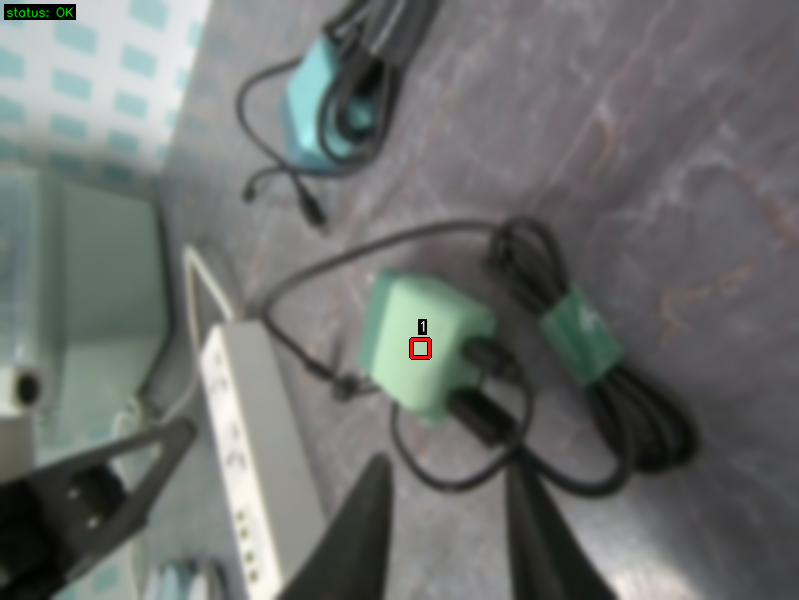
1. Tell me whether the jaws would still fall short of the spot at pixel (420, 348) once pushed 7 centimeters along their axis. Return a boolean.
False
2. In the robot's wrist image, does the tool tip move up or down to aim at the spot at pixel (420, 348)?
Up
